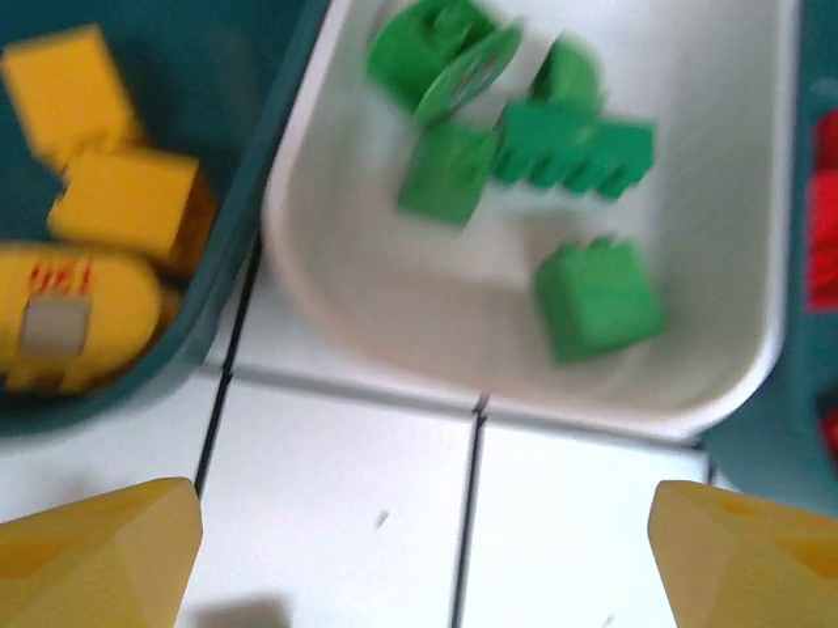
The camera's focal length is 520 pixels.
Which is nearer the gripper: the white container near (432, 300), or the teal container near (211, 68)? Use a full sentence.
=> Of the white container near (432, 300) and the teal container near (211, 68), the one the claw is nearest to is the white container.
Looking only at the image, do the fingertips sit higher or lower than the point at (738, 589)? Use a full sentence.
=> In the image, the fingertips appear higher than the point at (738, 589).
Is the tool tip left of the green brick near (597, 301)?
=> yes
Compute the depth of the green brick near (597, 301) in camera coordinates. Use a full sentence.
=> Measured from the camera, the green brick near (597, 301) is 18.9 cm away.
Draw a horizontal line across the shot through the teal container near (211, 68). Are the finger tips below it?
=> Yes.
